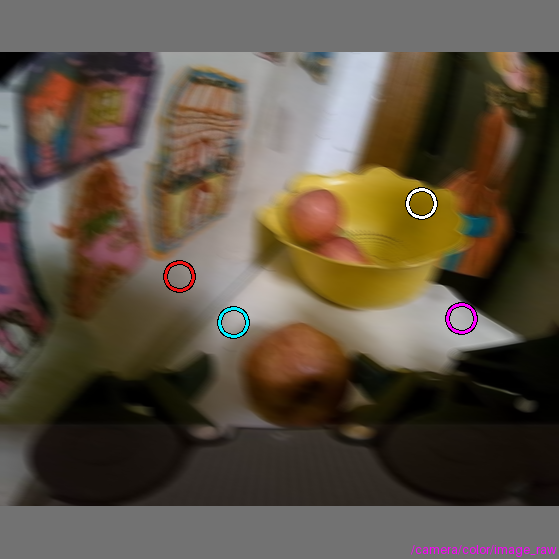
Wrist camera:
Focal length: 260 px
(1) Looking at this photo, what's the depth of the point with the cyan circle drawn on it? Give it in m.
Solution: around 0.215 m
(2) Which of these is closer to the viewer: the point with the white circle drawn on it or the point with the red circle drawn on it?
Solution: the point with the red circle drawn on it
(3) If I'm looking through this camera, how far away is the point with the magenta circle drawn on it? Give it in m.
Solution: around 0.336 m
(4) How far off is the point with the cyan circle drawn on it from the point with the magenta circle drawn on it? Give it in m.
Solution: around 0.346 m
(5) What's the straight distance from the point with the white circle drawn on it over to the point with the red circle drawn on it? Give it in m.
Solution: around 0.285 m
